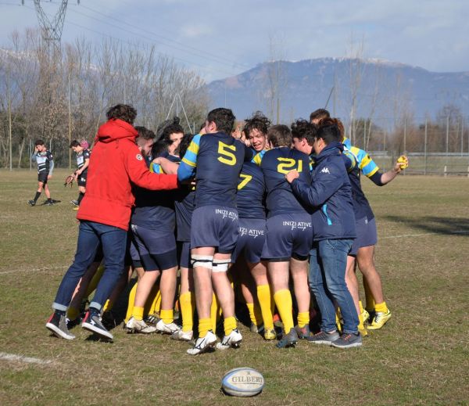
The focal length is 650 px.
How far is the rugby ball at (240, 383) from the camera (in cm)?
493.4
